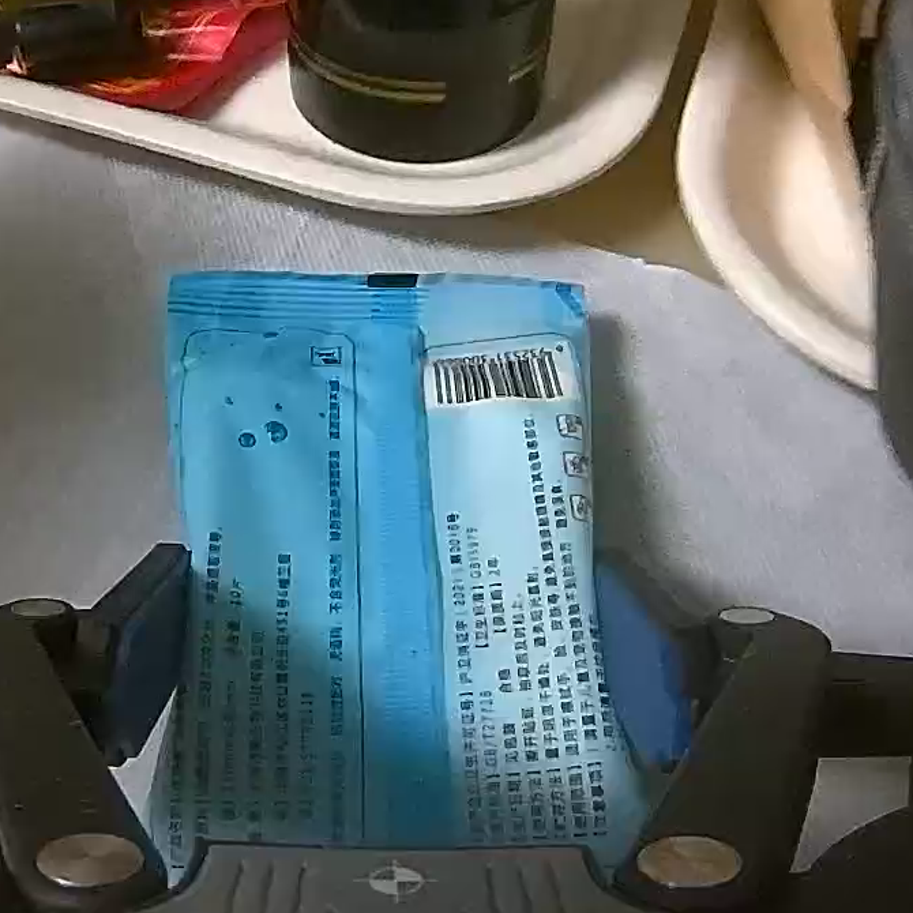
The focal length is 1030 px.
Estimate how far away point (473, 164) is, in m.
0.235
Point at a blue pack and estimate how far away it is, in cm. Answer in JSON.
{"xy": [380, 444], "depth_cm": 14.2}
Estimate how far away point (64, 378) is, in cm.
20.3
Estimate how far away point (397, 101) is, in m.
0.230
